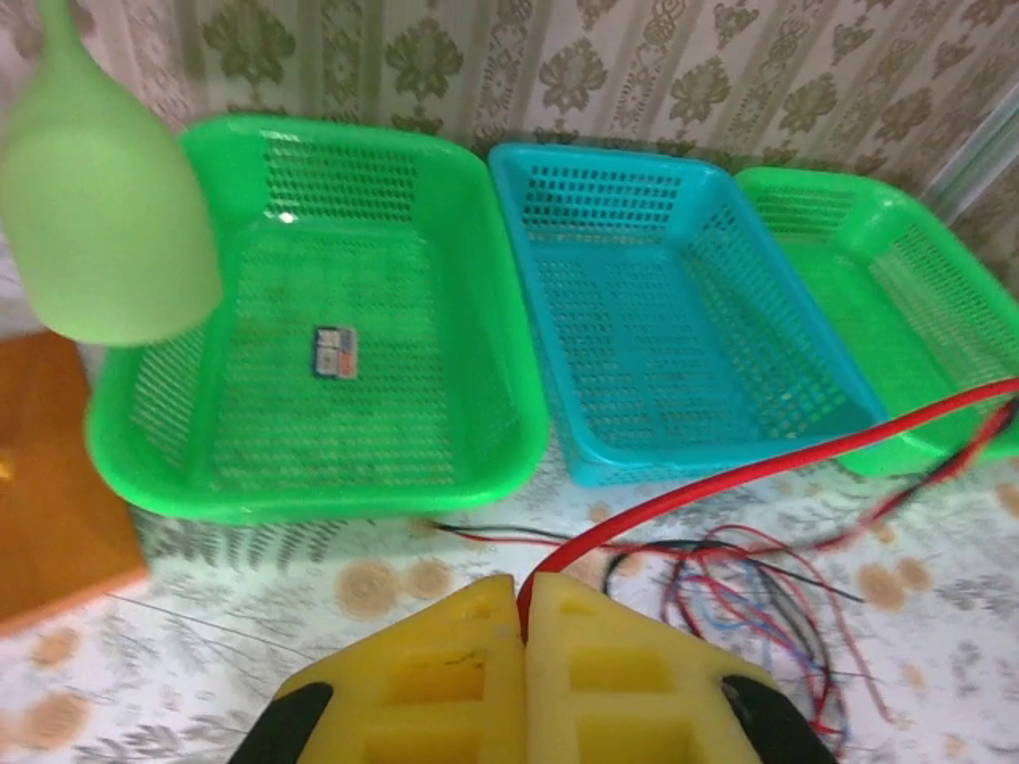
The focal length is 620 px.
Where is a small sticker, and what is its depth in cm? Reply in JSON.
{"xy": [335, 362], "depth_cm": 50.8}
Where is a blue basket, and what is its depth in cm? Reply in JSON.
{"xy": [694, 362], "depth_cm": 60.9}
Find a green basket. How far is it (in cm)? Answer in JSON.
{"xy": [359, 381], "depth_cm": 50.5}
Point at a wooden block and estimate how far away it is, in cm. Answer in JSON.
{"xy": [69, 541], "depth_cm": 37.0}
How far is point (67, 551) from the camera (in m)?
0.37
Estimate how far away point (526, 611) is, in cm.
7.9
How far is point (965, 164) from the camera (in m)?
0.79
